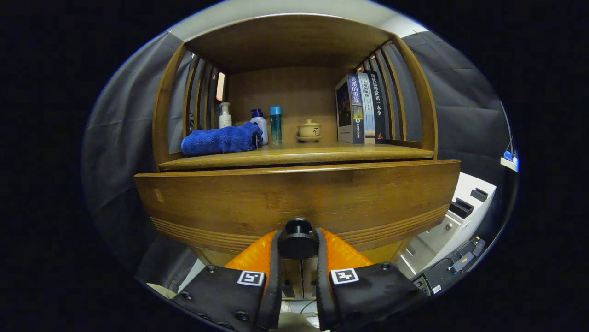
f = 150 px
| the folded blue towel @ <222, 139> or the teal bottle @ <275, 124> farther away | the teal bottle |
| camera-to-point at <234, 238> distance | 149 mm |
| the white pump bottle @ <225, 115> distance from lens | 402 mm |
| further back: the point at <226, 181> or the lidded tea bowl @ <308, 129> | the lidded tea bowl @ <308, 129> |
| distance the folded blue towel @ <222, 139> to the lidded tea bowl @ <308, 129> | 258 mm |
